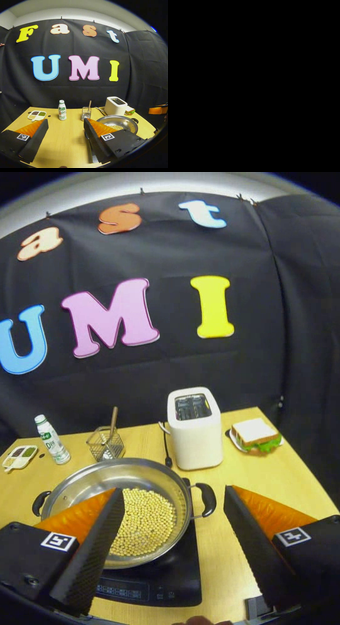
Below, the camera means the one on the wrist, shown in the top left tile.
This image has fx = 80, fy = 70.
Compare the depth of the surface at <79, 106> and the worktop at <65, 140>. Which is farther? the surface at <79, 106>
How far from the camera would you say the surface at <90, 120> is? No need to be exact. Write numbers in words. fourteen centimetres
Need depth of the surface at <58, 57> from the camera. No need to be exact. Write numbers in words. seventy-two centimetres
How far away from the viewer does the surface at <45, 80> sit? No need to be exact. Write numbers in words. seventy-two centimetres
